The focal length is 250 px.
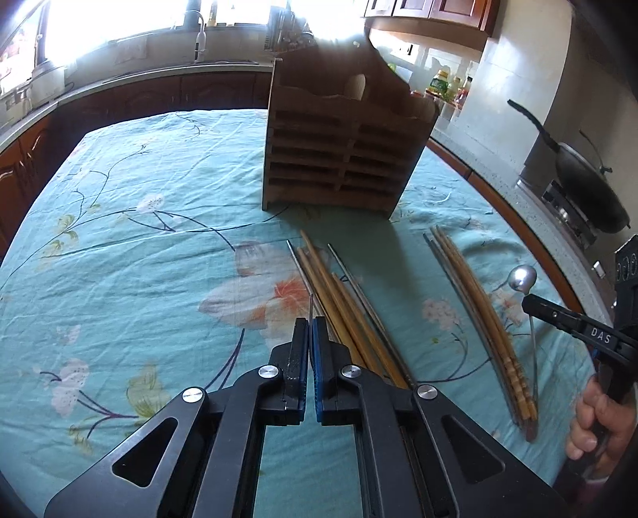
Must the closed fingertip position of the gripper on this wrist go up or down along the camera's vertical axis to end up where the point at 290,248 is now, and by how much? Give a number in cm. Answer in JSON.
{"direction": "up", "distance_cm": 4.6}

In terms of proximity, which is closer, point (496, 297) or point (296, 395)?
point (296, 395)

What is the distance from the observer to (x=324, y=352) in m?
0.091

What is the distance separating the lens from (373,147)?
7.60 inches

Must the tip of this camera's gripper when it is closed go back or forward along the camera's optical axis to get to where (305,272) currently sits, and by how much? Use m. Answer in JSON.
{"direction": "forward", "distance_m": 0.057}

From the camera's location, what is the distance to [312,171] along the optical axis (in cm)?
20.7

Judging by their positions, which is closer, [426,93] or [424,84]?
[426,93]

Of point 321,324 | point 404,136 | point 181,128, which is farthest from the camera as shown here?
point 181,128

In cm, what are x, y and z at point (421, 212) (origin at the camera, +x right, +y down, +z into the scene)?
(14.4, -6.2, 28.4)

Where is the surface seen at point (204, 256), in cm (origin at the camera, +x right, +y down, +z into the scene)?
(-7.9, -0.4, 17.8)

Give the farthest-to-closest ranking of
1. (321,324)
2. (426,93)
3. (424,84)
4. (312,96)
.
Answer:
1. (424,84)
2. (426,93)
3. (312,96)
4. (321,324)

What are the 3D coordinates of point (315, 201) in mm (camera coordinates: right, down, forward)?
(7, -57, 231)

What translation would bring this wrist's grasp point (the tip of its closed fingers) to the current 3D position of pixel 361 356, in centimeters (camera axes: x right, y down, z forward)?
(3.5, 2.6, 1.8)

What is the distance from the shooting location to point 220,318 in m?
0.148

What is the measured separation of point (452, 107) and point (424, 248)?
36.83 inches

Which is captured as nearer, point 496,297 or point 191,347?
point 191,347

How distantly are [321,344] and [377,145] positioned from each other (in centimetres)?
17.5

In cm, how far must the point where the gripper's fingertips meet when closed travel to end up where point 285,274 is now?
6.0

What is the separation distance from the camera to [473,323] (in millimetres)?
184

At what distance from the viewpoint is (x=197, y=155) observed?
0.277 m

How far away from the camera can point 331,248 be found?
20.9 centimetres

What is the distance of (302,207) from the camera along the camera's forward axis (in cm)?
23.9

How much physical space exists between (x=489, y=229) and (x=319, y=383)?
14.96 inches

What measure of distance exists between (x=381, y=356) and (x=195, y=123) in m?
0.443

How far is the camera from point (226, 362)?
5.15 inches

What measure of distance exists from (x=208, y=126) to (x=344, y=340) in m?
0.390

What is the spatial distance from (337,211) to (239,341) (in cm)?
16.2
